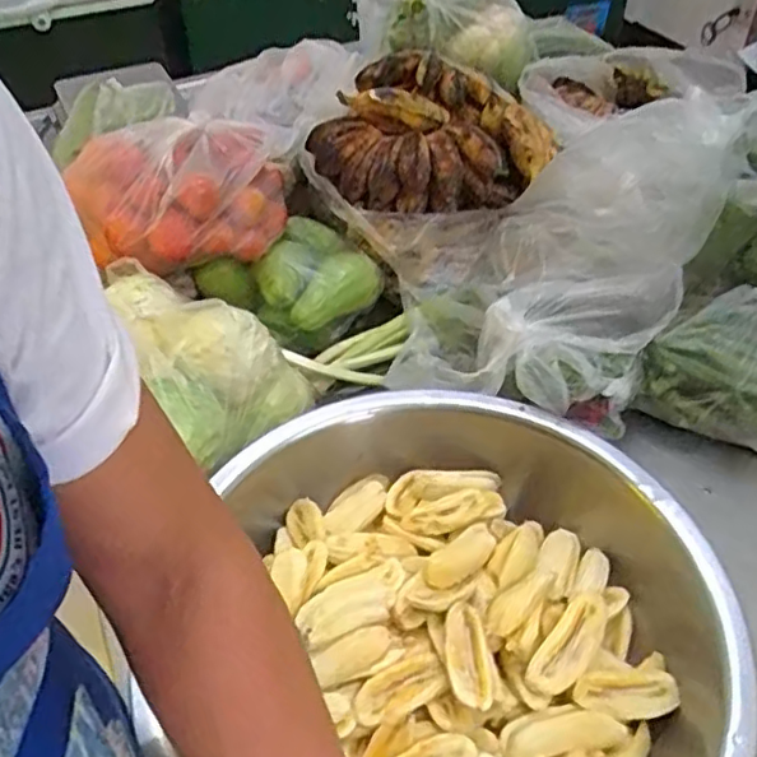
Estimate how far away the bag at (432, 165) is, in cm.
90.2
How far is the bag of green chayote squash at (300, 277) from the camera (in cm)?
92.6
